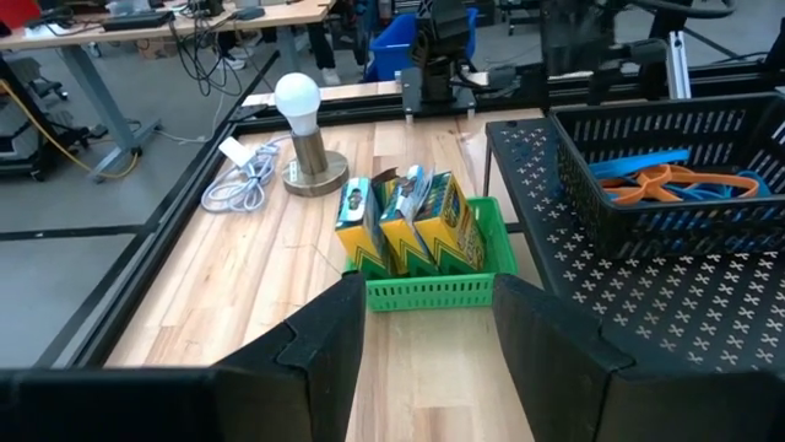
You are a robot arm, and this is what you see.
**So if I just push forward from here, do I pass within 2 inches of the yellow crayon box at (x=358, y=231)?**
nope

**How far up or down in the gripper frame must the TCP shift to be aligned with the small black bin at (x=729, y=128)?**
According to the wrist camera, the small black bin sits relative to the claw's center line at 1.0 inches up.

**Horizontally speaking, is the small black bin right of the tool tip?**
yep

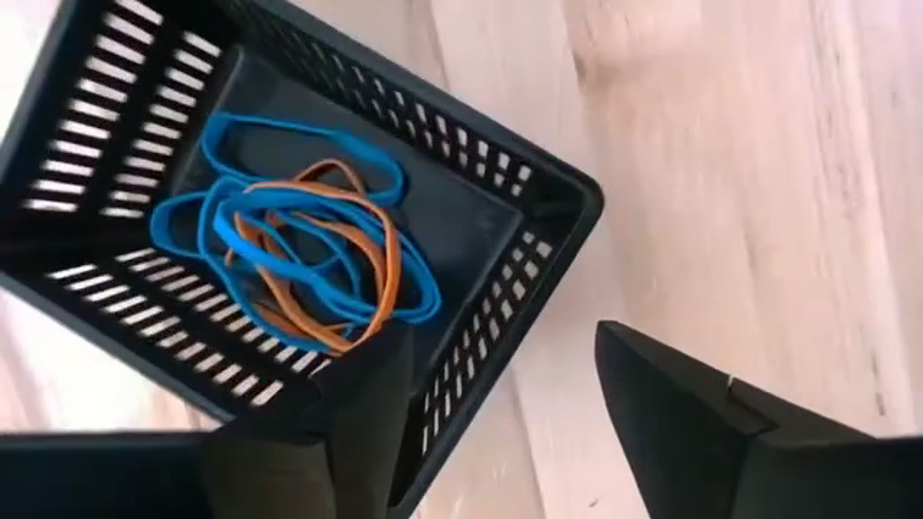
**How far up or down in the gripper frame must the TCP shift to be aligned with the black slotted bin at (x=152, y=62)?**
According to the wrist camera, the black slotted bin sits relative to the claw's center line at 2.6 inches up.

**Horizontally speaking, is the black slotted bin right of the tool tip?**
nope

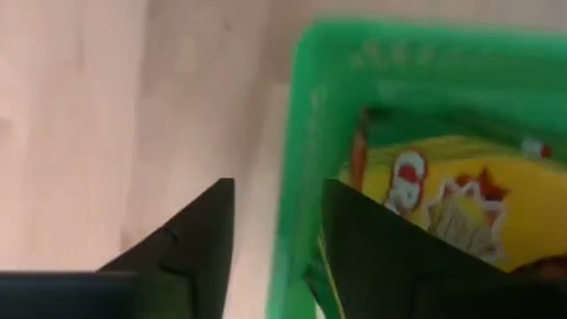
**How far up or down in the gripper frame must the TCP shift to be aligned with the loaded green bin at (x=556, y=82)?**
According to the wrist camera, the loaded green bin sits relative to the claw's center line at 1.0 inches up.

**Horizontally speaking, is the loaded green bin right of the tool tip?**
yep

